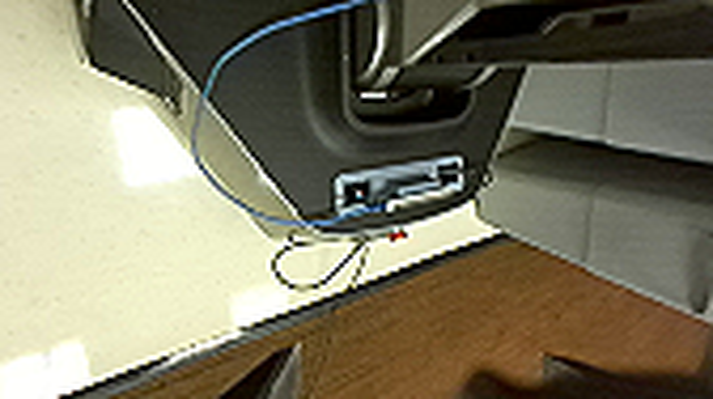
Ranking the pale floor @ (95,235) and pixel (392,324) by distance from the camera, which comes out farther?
From the camera's viewpoint, the farther of the pale floor @ (95,235) and pixel (392,324) is pixel (392,324).
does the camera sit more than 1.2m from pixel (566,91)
No.
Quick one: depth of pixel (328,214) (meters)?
The distance from the camera to pixel (328,214) is 0.47m.
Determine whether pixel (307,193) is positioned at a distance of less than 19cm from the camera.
No.
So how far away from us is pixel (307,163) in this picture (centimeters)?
The range from the camera to pixel (307,163) is 44cm.
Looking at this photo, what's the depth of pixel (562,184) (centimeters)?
The camera sees pixel (562,184) at a depth of 94cm.
